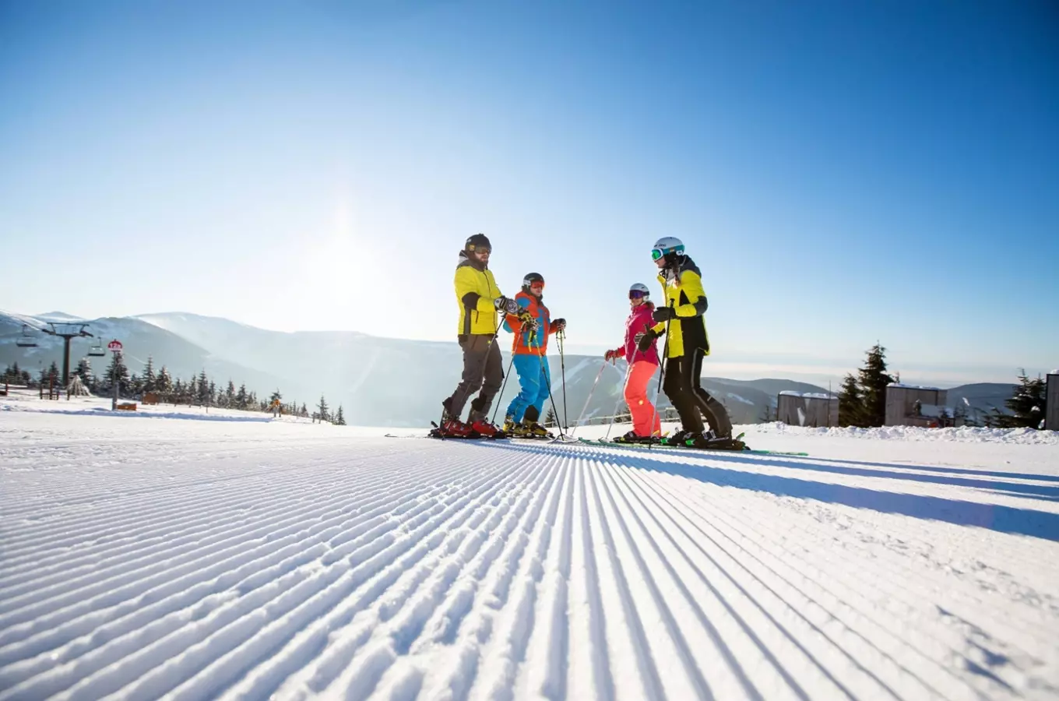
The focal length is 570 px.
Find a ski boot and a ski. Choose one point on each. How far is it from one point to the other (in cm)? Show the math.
Ski boot: pixel (715, 442), depth ~ 390.1 cm
Ski: pixel (681, 447), depth ~ 409.5 cm
Difference across the image ~ 19.4 cm
Depth difference = 409.5 - 390.1 = 19.4 cm
Straight-line distance = sqrt(difference across the image**2 + depth difference**2) = sqrt(19.4**2 + 19.4**2) = 27.4 cm
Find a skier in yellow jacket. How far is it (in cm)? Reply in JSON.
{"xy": [685, 348], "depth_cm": 390.6}
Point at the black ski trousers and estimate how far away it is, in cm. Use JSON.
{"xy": [694, 395], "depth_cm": 386.1}
